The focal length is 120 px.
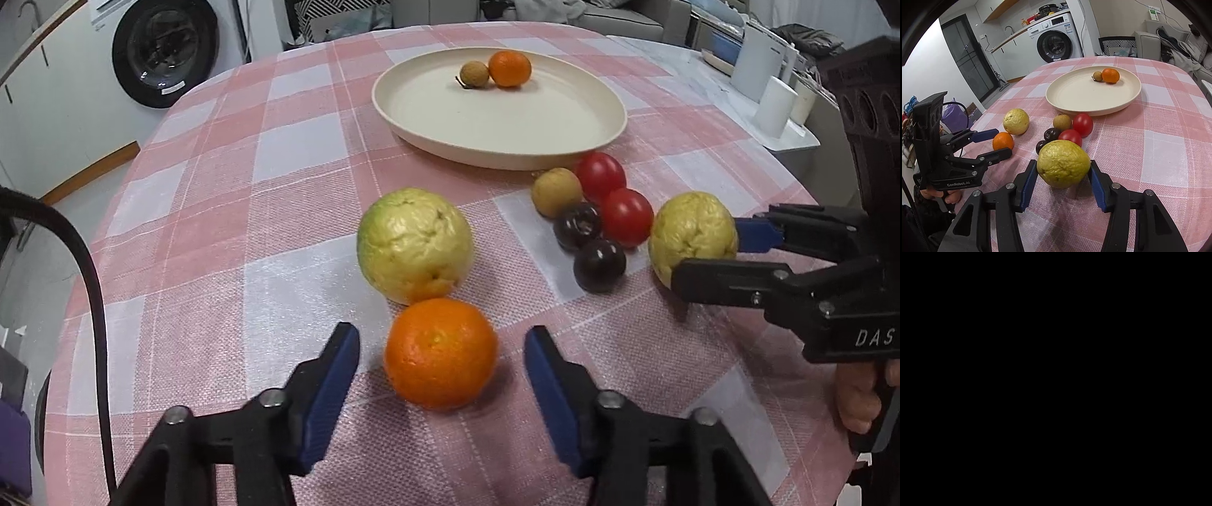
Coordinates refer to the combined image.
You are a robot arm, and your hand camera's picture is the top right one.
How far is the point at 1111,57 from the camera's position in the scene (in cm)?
37.4

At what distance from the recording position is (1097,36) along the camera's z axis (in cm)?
112.9

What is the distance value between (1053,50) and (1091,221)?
173.9 cm

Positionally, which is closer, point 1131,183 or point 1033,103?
point 1131,183

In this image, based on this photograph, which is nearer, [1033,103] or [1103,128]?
[1103,128]

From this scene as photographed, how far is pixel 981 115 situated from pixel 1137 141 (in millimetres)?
1679

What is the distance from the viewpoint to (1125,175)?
0.368 feet

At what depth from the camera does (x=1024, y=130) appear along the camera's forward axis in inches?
7.87

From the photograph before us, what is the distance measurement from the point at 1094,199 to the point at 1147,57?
1.14 metres

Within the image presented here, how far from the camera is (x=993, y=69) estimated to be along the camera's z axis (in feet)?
6.10

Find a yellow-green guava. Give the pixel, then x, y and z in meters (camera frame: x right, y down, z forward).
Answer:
(1064, 164), at (0.001, 0.025, 0.096)

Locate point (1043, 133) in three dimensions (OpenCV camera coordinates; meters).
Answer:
(-0.033, -0.001, 0.198)

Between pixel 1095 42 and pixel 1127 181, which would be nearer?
pixel 1127 181

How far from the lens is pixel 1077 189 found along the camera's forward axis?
0.12m

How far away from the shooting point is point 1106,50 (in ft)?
4.37

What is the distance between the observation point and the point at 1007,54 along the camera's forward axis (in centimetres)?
158.7

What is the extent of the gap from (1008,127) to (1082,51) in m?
1.38

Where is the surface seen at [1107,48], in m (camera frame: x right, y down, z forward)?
(0.662, -1.244, 1.308)
